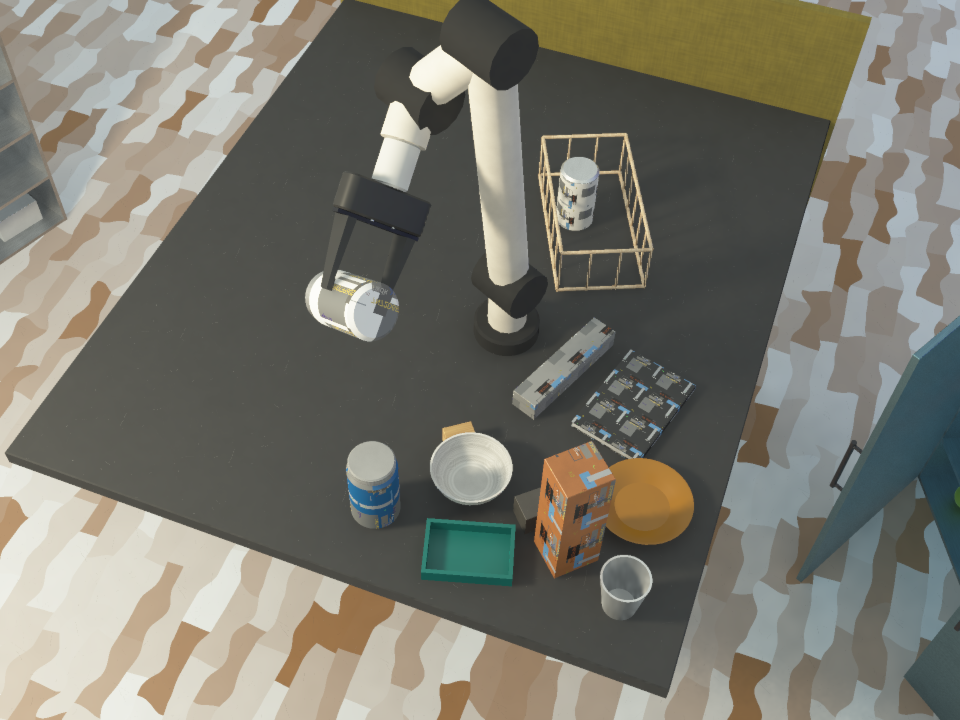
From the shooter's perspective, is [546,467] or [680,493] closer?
[546,467]

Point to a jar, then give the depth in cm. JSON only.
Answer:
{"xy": [373, 484], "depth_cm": 158.2}

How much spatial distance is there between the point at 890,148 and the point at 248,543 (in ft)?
8.262

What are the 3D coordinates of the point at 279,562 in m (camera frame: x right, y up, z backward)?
(-0.443, -0.448, -2.567)

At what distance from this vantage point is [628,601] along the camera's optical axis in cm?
153.4

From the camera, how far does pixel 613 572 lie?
1595 millimetres

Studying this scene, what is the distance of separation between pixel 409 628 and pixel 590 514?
1.062 meters

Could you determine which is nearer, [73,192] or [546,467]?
[546,467]

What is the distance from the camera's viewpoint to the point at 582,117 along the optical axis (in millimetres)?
2237

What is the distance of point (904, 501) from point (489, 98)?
1727 mm

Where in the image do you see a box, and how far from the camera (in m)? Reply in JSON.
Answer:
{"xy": [573, 508], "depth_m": 1.493}

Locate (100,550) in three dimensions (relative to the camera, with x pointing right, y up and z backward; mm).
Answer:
(-841, -422, -2574)

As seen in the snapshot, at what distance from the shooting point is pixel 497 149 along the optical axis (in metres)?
1.513

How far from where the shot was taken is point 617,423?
5.862 feet

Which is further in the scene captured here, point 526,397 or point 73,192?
point 73,192

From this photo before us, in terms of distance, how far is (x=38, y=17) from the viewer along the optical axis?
3726mm

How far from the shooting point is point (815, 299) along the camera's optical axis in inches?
121.07

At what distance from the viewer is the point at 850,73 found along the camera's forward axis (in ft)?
7.078

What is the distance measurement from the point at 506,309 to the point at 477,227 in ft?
1.036
